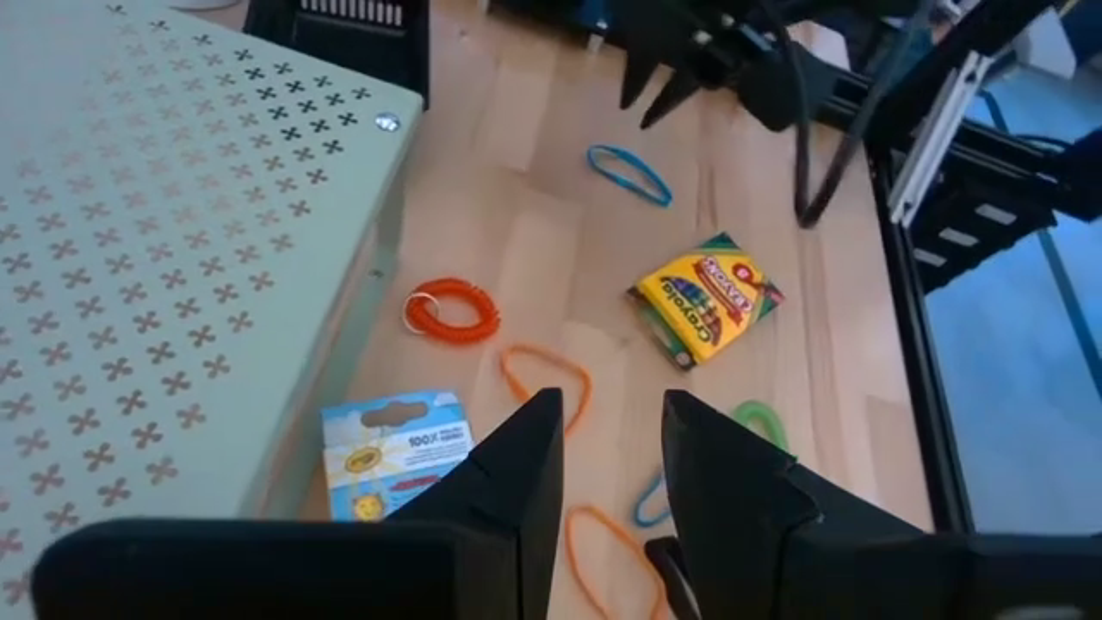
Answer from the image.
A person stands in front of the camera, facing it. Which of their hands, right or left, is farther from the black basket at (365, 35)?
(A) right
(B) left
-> (B)
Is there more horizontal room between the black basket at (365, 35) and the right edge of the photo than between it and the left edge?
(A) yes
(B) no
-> (A)
